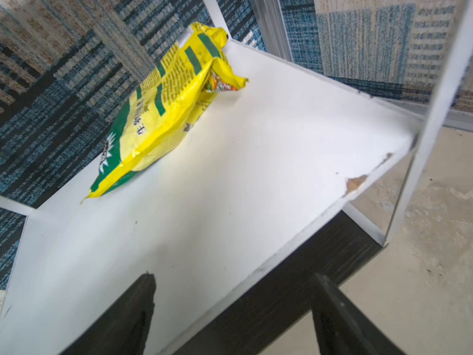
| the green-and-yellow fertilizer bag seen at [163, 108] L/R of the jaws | Left. |
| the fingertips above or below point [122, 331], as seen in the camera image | Above. |
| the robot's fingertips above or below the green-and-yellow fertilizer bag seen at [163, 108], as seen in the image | Below. |
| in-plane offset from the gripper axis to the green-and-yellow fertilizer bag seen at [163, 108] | 2.2 inches to the left, 2.2 inches up. |
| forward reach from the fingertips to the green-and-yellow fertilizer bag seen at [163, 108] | 4.0 inches. |
